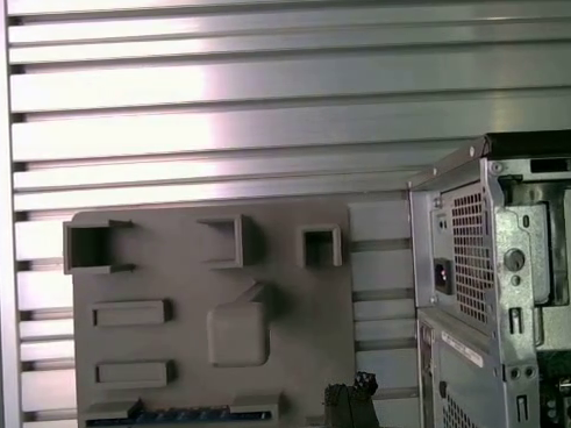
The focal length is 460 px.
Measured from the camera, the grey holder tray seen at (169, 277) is 367 mm away.
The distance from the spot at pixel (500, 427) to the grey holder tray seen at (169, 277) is 257 mm.
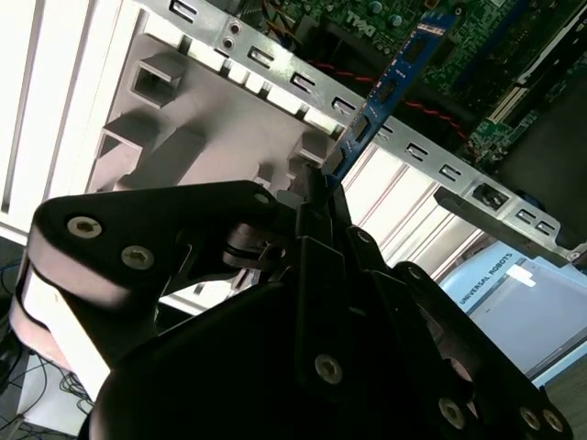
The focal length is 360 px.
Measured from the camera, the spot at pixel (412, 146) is 180 mm away.
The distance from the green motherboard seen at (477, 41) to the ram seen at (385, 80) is 209 mm.
